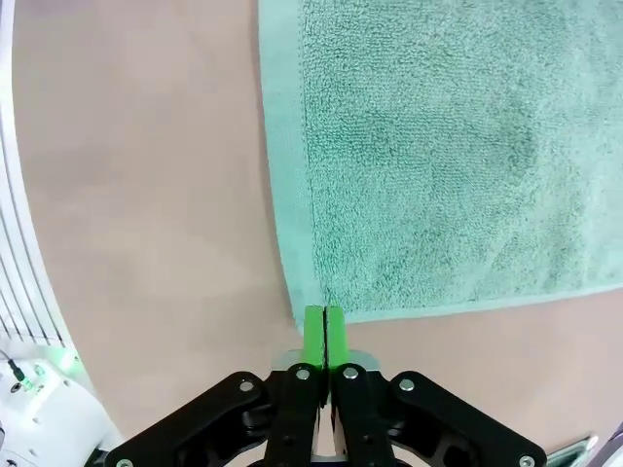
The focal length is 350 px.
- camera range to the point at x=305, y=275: 17.5 cm
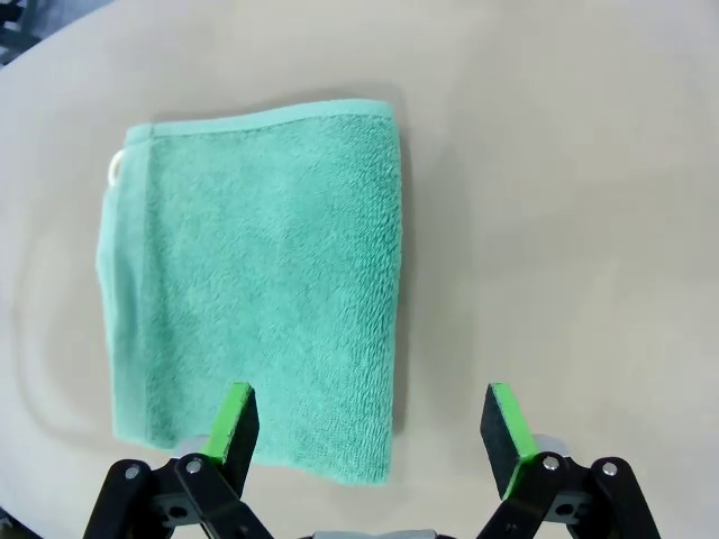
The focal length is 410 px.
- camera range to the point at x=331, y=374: 19.8 cm
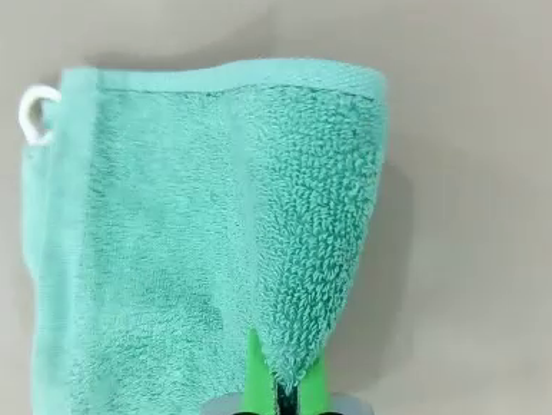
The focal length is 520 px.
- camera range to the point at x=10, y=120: 22.5 cm
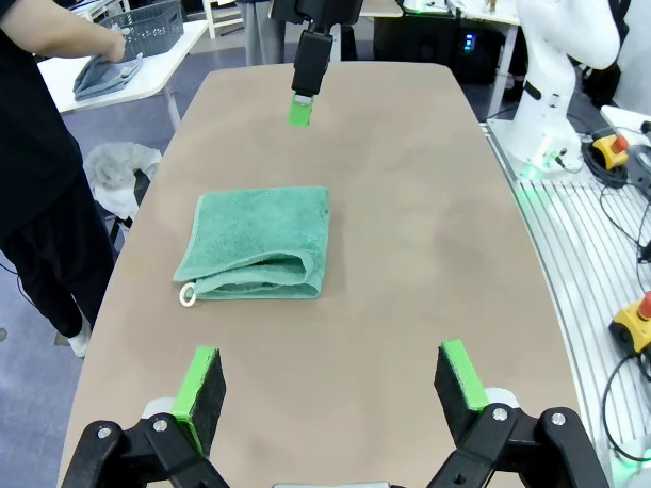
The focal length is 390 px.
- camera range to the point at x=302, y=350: 41.9 cm
